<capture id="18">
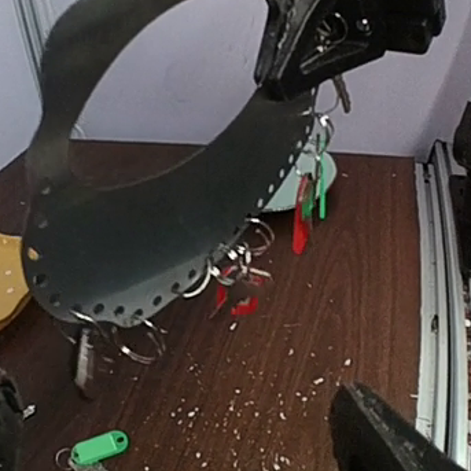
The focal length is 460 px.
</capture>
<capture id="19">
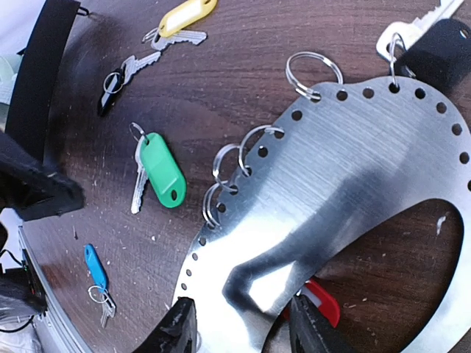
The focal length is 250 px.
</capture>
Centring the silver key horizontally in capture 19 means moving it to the left.
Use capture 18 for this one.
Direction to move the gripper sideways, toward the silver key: left.
